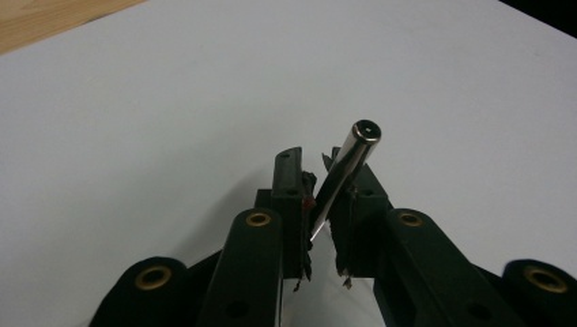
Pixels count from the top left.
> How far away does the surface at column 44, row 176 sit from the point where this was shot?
Approx. 4.5 inches
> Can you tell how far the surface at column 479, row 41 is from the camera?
Approx. 8.9 inches
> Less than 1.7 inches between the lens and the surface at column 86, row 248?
No
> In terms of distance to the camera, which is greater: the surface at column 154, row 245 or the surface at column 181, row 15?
The surface at column 181, row 15
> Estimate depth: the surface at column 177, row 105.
Approx. 5.7 inches
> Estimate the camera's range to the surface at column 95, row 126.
Approx. 5.2 inches
